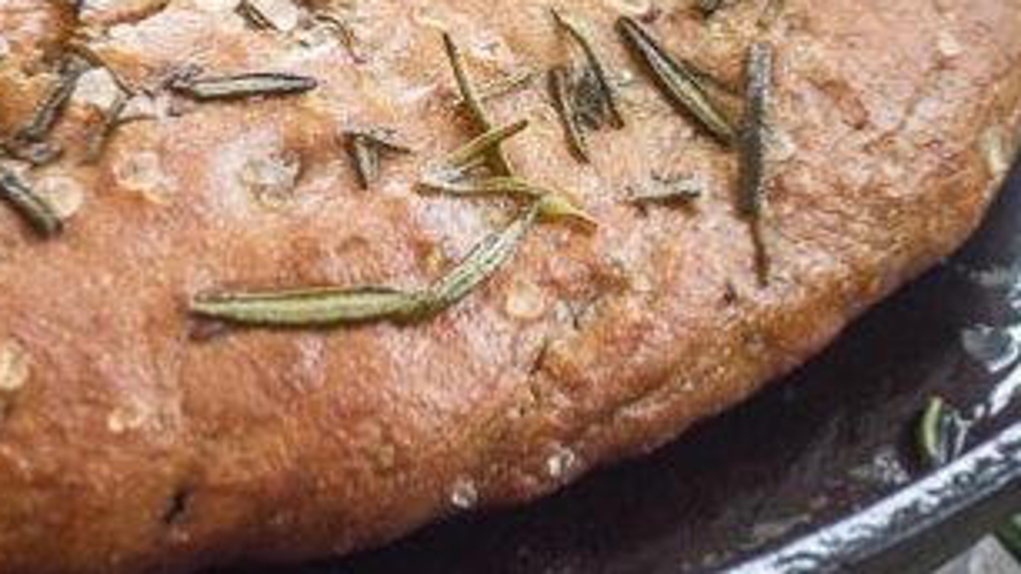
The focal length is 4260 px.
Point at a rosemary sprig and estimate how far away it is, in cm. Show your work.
Location: (372, 295)
Endpoints: (191, 312), (518, 248)
Apparent size = sqrt((518 - 191)**2 + (312 - 248)**2) = 333 px
Physical size ~ 3.6 cm
Depth = focal length * physical size / apparent size = 4260 * 3.6 / 333 = 46.1 cm
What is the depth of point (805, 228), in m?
0.49
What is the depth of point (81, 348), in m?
0.45
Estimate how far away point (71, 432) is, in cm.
45.2
